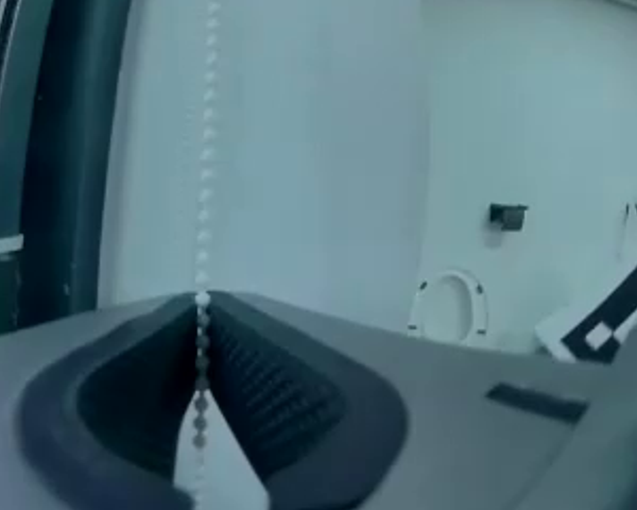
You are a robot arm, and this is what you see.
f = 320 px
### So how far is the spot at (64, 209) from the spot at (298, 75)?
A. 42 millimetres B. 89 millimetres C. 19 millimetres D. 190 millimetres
D

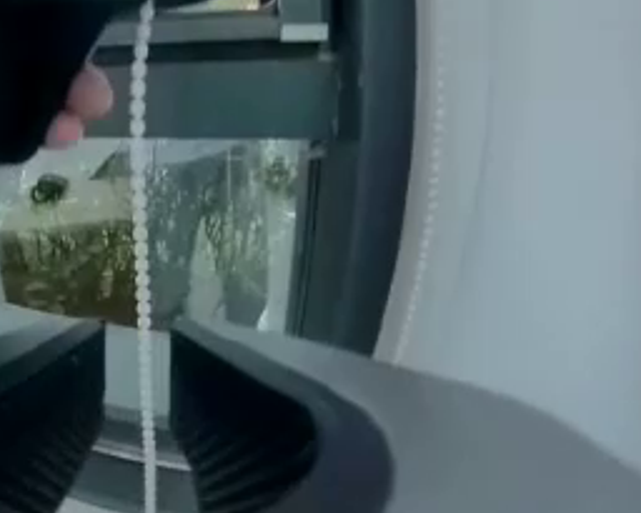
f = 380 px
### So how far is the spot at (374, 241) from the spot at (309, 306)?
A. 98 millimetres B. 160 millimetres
B

